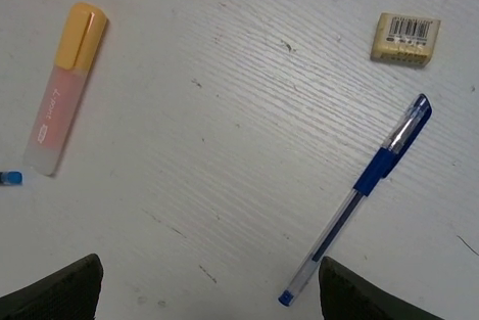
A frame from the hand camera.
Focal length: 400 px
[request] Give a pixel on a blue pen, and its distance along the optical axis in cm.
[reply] [358, 198], 24 cm
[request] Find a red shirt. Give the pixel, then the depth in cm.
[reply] I'd need a view that shows the red shirt, and this one doesn't.
